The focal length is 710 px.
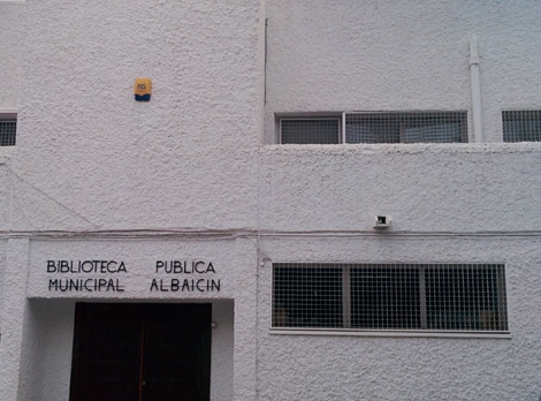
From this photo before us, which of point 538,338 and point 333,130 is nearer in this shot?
point 538,338

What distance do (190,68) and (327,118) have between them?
2515 mm

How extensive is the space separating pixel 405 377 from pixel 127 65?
17.5ft

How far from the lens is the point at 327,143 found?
10869mm

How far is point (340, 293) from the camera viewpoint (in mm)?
8933

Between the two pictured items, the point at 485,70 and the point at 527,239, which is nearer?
the point at 527,239

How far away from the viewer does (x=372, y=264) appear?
352 inches

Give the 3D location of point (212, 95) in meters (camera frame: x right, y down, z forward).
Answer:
(-0.76, -1.37, 9.29)

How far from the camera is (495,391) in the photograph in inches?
337

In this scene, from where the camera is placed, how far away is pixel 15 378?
870 centimetres

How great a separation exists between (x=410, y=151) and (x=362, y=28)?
277 centimetres

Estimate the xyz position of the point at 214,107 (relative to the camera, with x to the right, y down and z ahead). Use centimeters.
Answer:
(-73, -120, 926)

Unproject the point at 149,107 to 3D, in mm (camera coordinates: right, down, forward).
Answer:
(-1588, -1211, 9289)

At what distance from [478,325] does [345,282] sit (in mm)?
1674

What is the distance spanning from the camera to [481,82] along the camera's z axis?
10747 mm

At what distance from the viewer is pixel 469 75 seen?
35.4 ft

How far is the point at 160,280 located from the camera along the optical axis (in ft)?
29.4

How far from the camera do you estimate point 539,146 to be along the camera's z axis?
9.08 meters

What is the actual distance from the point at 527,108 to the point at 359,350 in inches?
182

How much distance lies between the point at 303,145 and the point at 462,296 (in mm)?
2725
